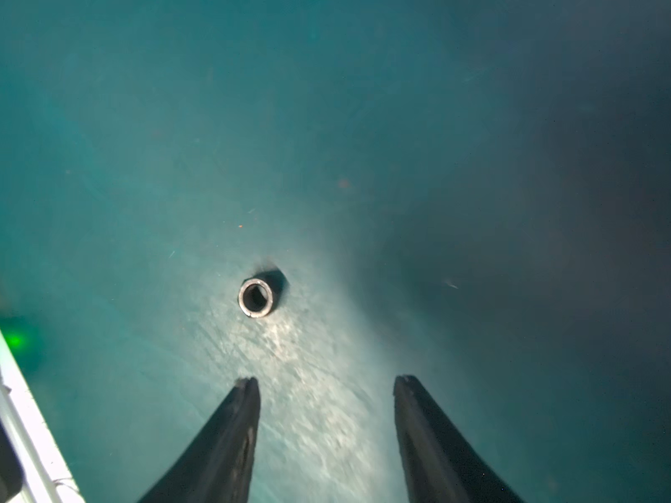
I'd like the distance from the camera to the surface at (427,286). 15.5 centimetres
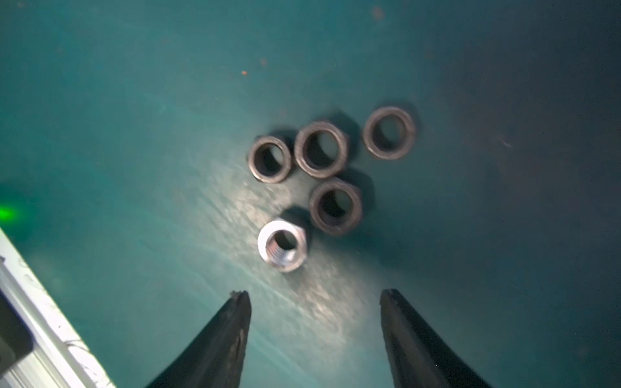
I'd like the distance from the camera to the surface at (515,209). 9.8 centimetres
